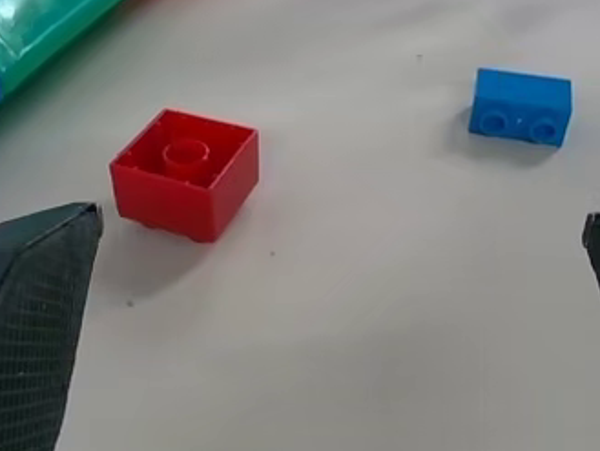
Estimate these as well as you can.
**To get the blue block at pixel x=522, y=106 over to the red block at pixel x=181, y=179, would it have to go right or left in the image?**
left

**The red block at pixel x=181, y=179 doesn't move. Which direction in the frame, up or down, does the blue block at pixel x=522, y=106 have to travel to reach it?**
down

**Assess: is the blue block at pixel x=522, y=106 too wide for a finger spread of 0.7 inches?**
Yes

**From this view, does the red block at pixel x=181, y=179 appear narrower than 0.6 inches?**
No

